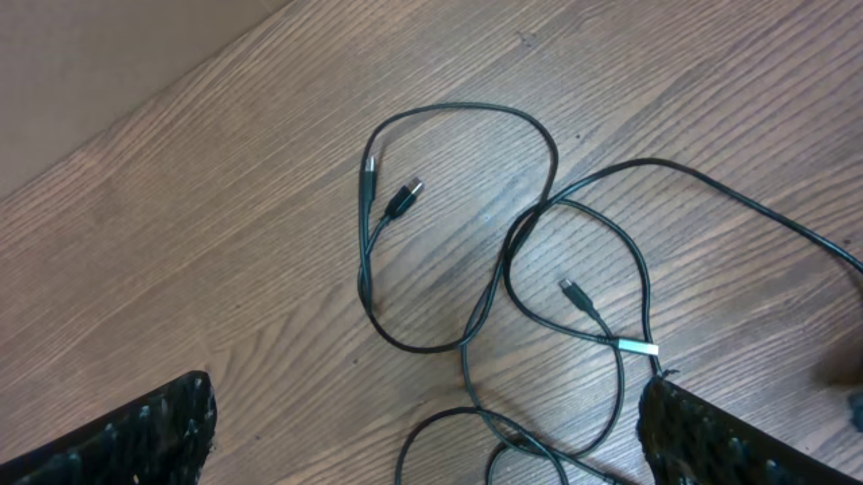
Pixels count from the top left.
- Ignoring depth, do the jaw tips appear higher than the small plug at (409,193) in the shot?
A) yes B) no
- B) no
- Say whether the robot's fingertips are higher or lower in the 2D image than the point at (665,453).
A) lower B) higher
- B) higher
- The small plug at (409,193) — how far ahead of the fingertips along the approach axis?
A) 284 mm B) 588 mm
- A) 284 mm
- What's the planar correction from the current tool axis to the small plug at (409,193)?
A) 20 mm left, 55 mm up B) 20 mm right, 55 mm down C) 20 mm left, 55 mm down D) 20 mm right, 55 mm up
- C) 20 mm left, 55 mm down
